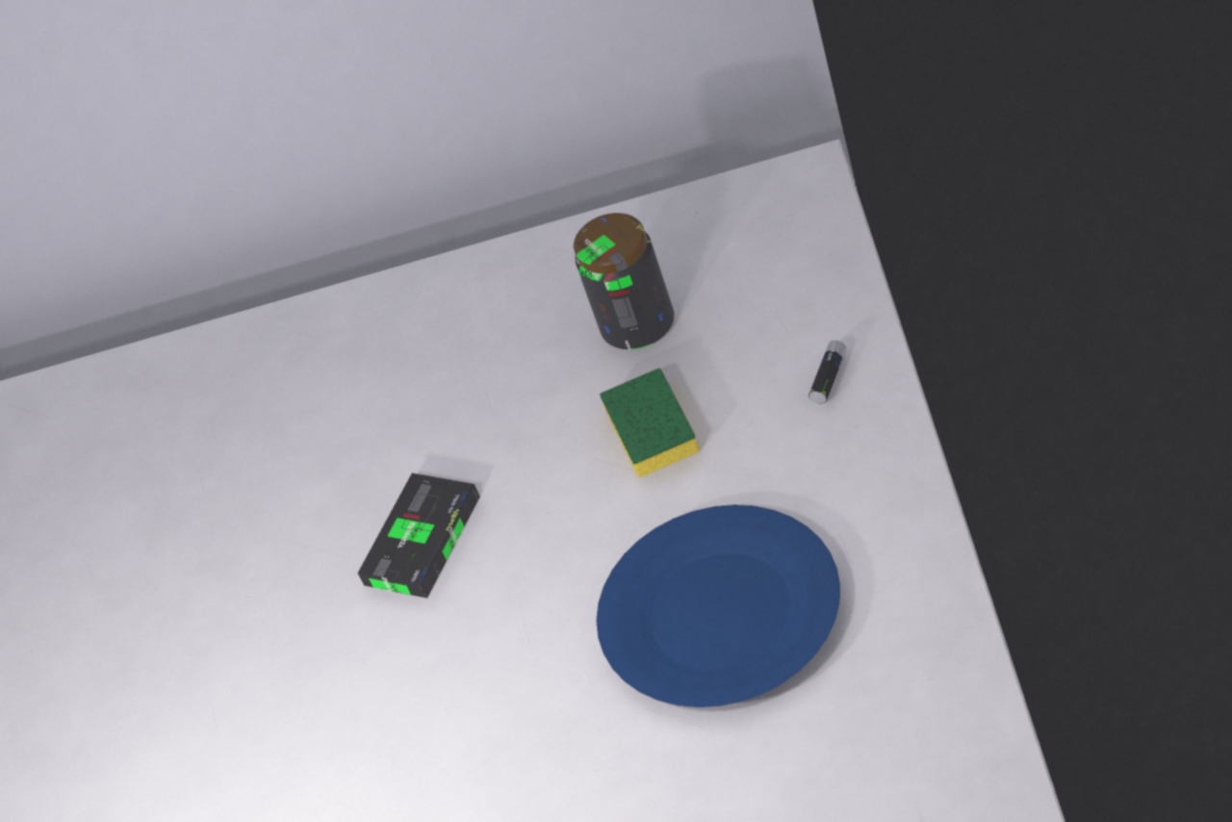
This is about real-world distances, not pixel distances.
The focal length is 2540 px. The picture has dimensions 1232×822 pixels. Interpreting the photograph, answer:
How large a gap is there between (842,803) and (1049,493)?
117.0cm

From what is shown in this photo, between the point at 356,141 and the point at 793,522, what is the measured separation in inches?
26.36

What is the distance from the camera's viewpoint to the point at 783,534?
228.9cm

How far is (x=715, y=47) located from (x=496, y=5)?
0.784 ft

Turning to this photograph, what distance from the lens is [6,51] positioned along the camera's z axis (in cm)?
248.9

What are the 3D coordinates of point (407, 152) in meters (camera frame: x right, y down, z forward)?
(-0.218, -0.270, 2.659)

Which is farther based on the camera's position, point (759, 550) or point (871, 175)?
point (871, 175)

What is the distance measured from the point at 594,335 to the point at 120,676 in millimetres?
567

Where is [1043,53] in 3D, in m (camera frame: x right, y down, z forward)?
(0.627, -0.524, 3.725)

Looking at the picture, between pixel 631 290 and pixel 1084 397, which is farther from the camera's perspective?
pixel 1084 397

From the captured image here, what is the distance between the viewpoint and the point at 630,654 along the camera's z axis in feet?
7.36

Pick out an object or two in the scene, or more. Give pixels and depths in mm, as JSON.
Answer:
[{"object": "box", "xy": [419, 535], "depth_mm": 2380}, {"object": "sponge", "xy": [650, 423], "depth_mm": 2397}]

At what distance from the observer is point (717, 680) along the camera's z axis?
220.7 cm

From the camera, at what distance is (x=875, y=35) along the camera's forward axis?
3839 mm

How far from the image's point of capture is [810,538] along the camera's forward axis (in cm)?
227.6

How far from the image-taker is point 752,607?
7.400ft

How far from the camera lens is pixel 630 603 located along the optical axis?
2.28 metres

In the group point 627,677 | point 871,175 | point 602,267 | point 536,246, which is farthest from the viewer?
point 871,175
